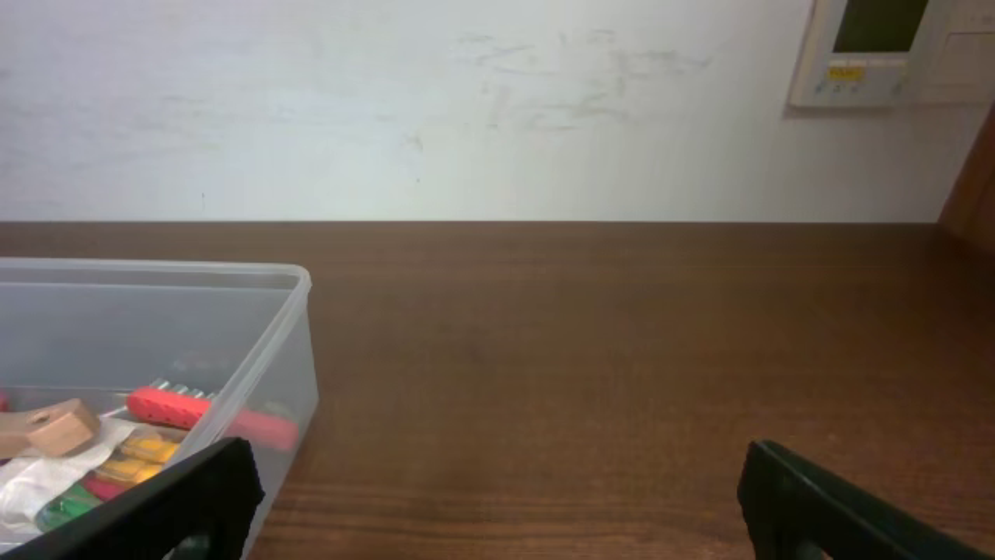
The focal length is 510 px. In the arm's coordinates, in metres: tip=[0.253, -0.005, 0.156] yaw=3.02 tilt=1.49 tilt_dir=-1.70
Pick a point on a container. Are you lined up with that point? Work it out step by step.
Container: pixel (112, 324)
Where the gripper would land if it went straight down: below the image
Offset right in the image ≈ -0.251 m
Offset up in the image ≈ 0.204 m
Image right, in the arm's axes = (cos(yaw), sin(yaw)) = (cos(3.02), sin(3.02)) = (-0.993, 0.121)
Image up, in the arm's axes = (-sin(yaw), cos(yaw)) = (-0.121, -0.993)
Move = offset right · image right + offset up · image up = -0.251 · (-0.993, 0.121) + 0.204 · (-0.121, -0.993) = (0.225, -0.233) m
Target = tip + move = (0.253, -0.005) + (0.225, -0.233) = (0.478, -0.238) m
Length of the move = √(0.225² + (-0.233)²) = 0.324 m
Lined up (within 0.02 m)? 0.324 ≥ 0.02, so no
